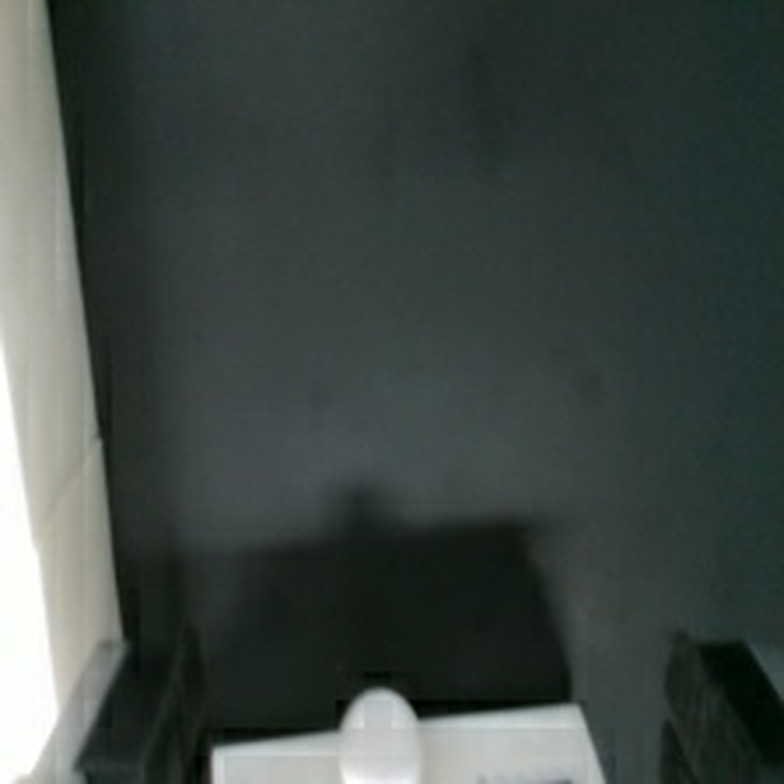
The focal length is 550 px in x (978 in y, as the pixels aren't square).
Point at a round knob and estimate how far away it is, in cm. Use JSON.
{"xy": [379, 733], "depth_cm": 12.6}
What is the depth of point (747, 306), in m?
0.137
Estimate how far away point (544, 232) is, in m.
0.129
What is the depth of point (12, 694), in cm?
11.1
